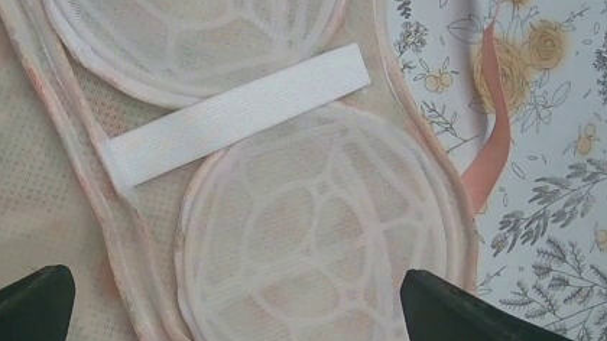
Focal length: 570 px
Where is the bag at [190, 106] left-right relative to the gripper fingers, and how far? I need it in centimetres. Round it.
It comes to 2 cm to the left.
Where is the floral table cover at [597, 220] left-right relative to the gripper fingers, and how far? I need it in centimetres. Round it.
It comes to 23 cm to the right.
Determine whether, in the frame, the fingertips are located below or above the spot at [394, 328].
In the frame, the fingertips are above the spot at [394, 328].
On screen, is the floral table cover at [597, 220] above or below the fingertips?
In the 2D image, the floral table cover at [597, 220] is above the fingertips.
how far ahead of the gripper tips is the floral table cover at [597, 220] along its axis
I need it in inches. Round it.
6 in.
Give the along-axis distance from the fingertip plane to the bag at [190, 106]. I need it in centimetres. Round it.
About 11 cm.
